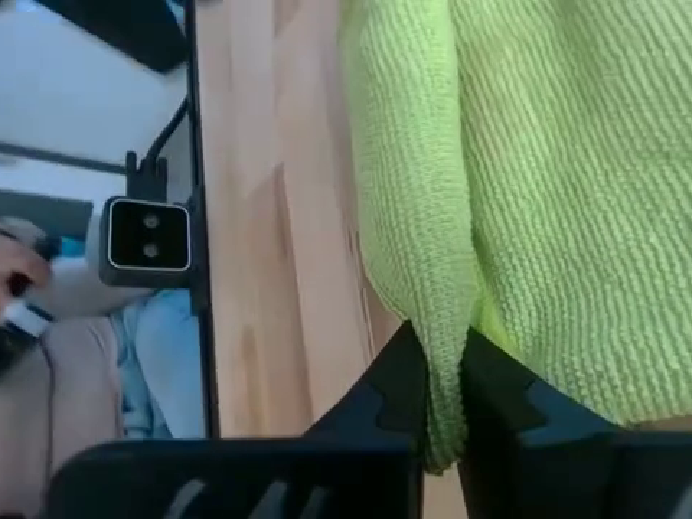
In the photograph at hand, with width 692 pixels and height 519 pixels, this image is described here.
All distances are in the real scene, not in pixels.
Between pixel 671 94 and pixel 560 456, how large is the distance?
85mm

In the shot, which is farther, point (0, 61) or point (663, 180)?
point (0, 61)

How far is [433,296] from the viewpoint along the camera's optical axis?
0.319ft

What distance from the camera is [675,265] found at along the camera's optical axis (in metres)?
0.089

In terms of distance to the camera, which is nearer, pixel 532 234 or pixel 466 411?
pixel 466 411

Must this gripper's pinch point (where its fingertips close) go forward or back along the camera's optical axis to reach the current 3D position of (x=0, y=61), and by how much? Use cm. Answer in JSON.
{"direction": "forward", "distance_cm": 138.0}

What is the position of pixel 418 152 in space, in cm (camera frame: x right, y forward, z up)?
(1.7, 11.0, 2.6)

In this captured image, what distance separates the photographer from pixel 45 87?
1.551 m

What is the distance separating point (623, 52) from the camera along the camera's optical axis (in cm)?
9.9

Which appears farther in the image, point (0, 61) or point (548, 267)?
point (0, 61)

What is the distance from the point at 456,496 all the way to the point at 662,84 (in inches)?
4.19

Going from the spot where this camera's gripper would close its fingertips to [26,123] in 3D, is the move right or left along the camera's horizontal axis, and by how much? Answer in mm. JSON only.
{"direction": "left", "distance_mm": 1013}

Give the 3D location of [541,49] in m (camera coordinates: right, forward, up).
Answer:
(0.050, 0.114, 0.053)

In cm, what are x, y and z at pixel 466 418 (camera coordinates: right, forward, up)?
(2.1, 7.9, -2.7)

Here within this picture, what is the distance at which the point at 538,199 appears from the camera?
10.8 cm

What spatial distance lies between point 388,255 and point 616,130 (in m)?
0.059

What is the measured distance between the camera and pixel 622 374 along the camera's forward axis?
0.290ft

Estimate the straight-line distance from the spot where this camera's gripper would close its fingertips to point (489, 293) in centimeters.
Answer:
1.7

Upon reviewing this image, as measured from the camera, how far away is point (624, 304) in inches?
3.62

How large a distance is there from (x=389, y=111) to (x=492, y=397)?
7.4cm

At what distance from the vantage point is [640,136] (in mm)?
96

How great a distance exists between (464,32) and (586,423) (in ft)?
0.340

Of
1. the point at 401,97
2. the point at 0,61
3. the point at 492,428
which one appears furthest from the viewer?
the point at 0,61

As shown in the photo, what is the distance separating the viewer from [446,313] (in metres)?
0.094

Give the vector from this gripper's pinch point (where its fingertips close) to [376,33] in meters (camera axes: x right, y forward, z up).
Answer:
(-0.012, 0.010, 0.076)

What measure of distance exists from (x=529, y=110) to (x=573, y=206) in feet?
0.093

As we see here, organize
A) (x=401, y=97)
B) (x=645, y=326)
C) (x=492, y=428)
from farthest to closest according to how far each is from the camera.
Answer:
(x=401, y=97) → (x=645, y=326) → (x=492, y=428)
